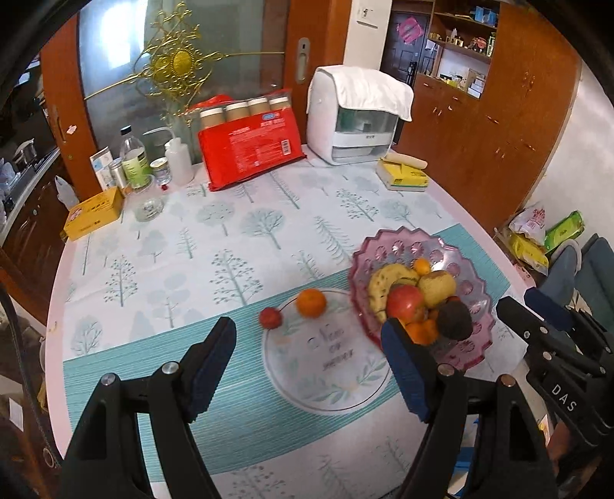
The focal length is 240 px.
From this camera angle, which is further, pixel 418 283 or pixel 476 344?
pixel 418 283

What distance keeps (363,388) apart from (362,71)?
0.719 metres

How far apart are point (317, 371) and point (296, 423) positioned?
8.2 centimetres

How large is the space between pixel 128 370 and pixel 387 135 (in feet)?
2.788

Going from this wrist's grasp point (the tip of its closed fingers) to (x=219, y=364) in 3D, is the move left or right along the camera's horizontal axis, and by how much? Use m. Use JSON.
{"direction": "left", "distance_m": 0.037}

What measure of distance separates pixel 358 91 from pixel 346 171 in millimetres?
239

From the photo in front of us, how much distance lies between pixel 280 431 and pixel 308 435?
37 mm

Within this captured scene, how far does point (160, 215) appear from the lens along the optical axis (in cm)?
47.5

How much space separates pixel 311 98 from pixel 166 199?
1.610 feet

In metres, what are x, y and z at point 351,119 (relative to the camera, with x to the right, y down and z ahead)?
(0.123, -0.379, 0.548)

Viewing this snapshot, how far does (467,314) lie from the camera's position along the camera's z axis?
283mm

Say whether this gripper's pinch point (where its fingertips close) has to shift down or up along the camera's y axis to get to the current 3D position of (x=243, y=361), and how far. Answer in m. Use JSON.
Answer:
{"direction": "down", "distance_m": 0.110}

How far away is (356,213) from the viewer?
20.83 inches

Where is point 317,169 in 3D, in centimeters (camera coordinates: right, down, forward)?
(3.5, -25.6, 63.6)

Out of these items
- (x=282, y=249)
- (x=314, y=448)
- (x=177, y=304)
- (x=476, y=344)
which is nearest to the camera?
(x=314, y=448)

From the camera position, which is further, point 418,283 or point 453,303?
point 418,283

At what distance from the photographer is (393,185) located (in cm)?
59.6

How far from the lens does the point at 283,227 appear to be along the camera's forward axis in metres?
0.479

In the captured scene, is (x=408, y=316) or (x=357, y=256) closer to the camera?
(x=408, y=316)

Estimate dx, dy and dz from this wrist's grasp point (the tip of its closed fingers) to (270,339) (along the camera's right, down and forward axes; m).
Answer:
(-0.052, 0.083, 0.202)

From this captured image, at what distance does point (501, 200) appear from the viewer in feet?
4.401

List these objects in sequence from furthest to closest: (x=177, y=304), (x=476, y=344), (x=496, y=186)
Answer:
(x=496, y=186)
(x=177, y=304)
(x=476, y=344)

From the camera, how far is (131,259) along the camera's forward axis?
391 millimetres

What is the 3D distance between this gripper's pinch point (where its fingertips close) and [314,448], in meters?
0.238

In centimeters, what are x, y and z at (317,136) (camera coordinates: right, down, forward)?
(3.5, -36.0, 62.1)

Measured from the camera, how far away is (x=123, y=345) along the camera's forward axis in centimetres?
28.5

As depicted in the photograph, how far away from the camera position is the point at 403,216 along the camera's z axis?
0.542 meters
